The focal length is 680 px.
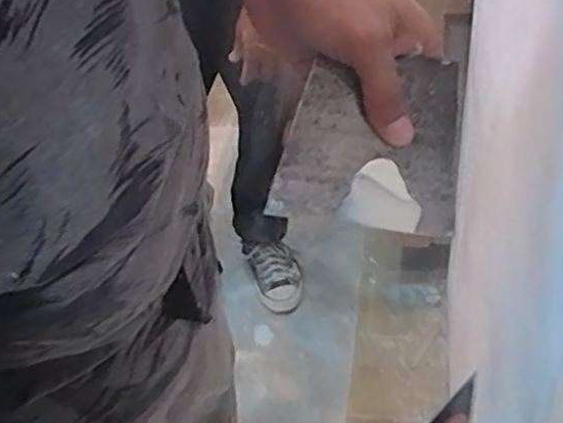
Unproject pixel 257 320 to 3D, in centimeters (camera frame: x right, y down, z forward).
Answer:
(-5.1, 23.8, 149.5)

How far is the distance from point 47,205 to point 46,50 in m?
0.065

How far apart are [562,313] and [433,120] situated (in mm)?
134

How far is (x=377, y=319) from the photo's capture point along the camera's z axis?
1.514 meters

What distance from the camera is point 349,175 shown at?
39.0 centimetres

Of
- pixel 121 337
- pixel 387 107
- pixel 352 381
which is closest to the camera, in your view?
pixel 387 107

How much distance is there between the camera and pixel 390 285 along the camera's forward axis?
156.5 cm

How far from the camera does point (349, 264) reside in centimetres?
162.7

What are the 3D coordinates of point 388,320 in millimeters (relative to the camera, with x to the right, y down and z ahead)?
(236, 240, 1508)

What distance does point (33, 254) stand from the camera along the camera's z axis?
29.4 centimetres

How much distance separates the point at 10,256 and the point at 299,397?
3.805ft

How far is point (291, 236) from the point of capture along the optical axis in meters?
1.751

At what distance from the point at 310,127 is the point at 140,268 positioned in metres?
0.122

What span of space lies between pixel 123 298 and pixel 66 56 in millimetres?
151

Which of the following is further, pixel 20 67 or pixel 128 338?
pixel 128 338

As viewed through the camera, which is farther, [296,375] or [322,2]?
[296,375]

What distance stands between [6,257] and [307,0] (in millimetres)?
192

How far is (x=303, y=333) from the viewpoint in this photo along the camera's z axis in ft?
4.885

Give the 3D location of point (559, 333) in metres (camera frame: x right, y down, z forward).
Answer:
(0.164, 0.072, 0.404)

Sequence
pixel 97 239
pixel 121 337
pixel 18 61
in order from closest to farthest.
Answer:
pixel 18 61, pixel 97 239, pixel 121 337

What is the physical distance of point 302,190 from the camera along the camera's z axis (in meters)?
0.391

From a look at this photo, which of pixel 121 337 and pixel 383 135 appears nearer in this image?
pixel 383 135

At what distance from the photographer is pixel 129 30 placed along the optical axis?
283mm
